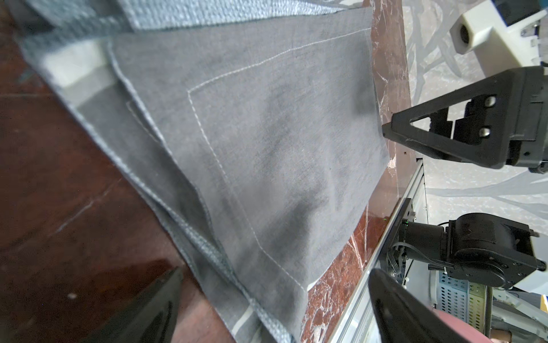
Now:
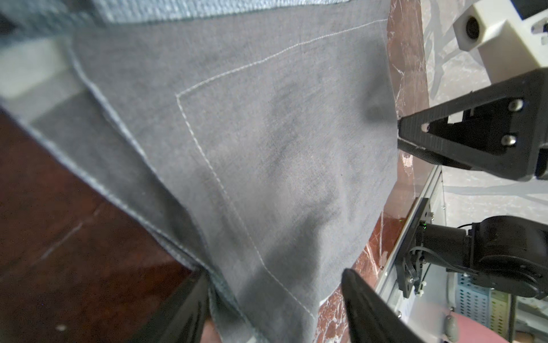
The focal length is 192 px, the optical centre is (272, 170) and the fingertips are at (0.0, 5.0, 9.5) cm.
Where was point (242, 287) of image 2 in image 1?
[240, 262]
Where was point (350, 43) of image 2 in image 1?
[337, 49]
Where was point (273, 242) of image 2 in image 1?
[267, 224]
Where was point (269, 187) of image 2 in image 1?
[265, 176]
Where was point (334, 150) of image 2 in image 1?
[323, 146]
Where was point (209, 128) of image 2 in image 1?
[213, 121]
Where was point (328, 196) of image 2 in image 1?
[317, 186]
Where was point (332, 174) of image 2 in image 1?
[321, 167]
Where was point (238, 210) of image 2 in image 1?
[237, 194]
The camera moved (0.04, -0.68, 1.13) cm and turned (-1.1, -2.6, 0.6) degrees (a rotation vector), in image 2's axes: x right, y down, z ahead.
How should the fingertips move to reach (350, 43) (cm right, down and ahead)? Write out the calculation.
In image 1: (337, 49)
Lens distortion: small
Corrected for the turn = (337, 49) rotated by (1.1, 2.6, -0.6) degrees = (346, 41)
Parallax in x = 346 - 350 = -4 px, too small to triangulate
Estimated depth ≈ 14.3 cm
Right of the camera ≈ 5.8 cm
Down from the camera ≈ -8.9 cm
Offset = (right, down, depth) - fingertips = (5.8, -8.9, 14.3) - (0.0, 5.0, 9.5) = (5.8, -13.9, 4.8) cm
Is that point where the fingertips would close? no
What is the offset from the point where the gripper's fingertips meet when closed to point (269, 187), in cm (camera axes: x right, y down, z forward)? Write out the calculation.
In image 1: (265, 176)
Lens distortion: small, but non-square pixels can throw off triangulation
Estimated depth ≈ 9.9 cm
Right of the camera = (x - centre x) × depth / focal length = (269 - 272) × 9.9 / 192 = -0.2 cm
Down from the camera = (y - centre y) × depth / focal length = (187 - 170) × 9.9 / 192 = 0.9 cm
Offset = (right, down, depth) - fingertips = (-0.2, 0.9, 9.9) - (0.0, 5.0, 9.5) = (-0.2, -4.1, 0.4) cm
Is that point where the fingertips would close? no
